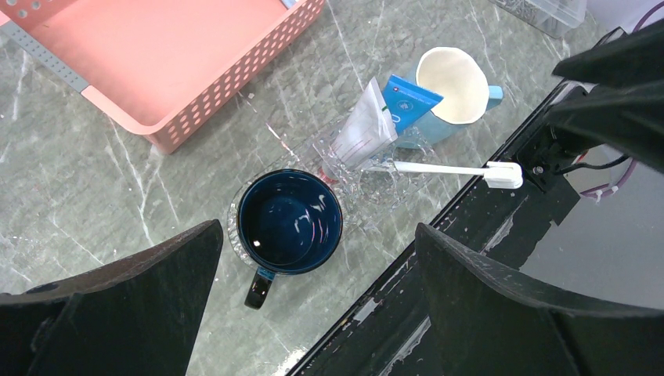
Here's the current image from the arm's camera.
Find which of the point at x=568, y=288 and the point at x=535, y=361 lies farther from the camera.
The point at x=568, y=288

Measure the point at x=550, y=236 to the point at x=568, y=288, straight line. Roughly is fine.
7 centimetres

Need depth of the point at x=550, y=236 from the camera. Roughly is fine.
45 centimetres

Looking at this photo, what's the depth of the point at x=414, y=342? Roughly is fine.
37 centimetres

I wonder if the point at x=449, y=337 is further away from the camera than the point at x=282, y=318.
No

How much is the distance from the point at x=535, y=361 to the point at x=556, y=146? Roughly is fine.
51 centimetres

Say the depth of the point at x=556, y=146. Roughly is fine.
48 centimetres

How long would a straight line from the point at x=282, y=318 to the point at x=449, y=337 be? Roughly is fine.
27 centimetres

